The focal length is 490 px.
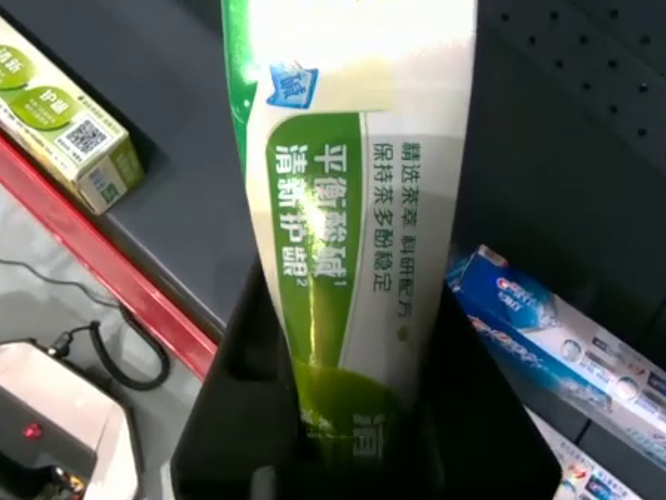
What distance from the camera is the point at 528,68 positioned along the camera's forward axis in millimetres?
367

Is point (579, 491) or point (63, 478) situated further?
point (63, 478)

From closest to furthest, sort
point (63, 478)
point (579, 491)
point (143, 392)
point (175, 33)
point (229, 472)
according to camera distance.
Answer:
point (229, 472), point (579, 491), point (175, 33), point (63, 478), point (143, 392)

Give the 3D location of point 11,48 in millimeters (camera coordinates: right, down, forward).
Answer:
(-165, -104, 241)

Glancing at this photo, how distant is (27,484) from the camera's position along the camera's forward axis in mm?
835

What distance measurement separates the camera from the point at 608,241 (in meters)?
0.346

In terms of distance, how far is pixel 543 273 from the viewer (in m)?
0.329

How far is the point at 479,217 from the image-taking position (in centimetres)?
33.2

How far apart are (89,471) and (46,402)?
148 mm

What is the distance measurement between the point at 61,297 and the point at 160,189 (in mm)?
1010

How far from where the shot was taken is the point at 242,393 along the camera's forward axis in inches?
3.06

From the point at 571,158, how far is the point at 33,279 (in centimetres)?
117.5

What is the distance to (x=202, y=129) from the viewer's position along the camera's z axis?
30.1 cm

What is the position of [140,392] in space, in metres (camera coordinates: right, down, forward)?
(-0.447, 0.330, 1.112)

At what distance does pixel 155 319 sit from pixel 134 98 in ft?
0.454

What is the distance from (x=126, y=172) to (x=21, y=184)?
0.077 meters

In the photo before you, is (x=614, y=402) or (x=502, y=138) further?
(x=502, y=138)

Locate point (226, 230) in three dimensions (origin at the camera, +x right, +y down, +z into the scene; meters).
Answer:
(-0.062, -0.011, 0.284)

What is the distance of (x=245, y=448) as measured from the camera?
0.231ft

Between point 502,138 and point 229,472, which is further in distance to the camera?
point 502,138

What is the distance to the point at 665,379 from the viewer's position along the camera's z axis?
275 mm

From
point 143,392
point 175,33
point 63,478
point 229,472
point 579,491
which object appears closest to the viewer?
point 229,472

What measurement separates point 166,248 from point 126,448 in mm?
765
